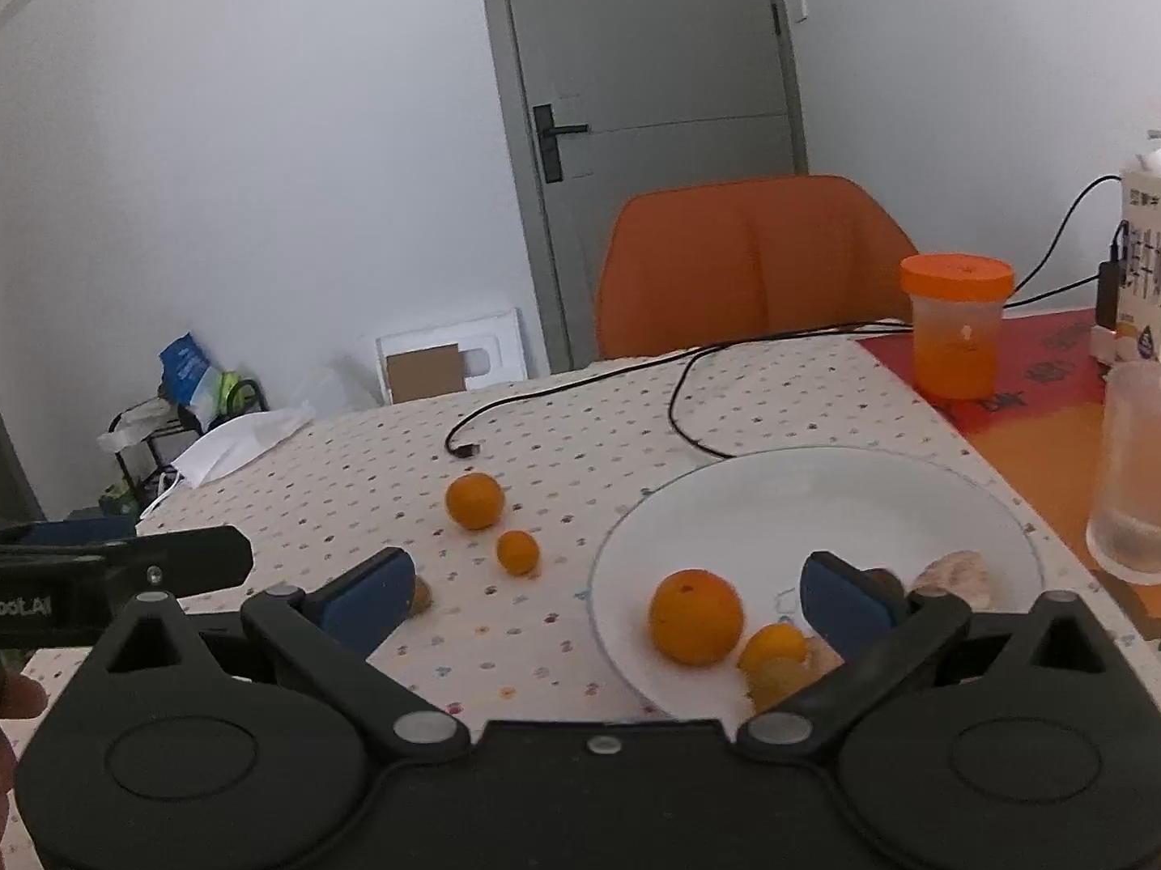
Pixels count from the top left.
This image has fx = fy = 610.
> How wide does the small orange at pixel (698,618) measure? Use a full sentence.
The breadth of the small orange at pixel (698,618) is about 40 millimetres.
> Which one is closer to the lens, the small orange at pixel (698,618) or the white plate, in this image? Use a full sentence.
Between the small orange at pixel (698,618) and the white plate, the one that comes first in depth is the small orange.
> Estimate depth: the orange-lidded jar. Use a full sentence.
The camera sees the orange-lidded jar at a depth of 401 millimetres.
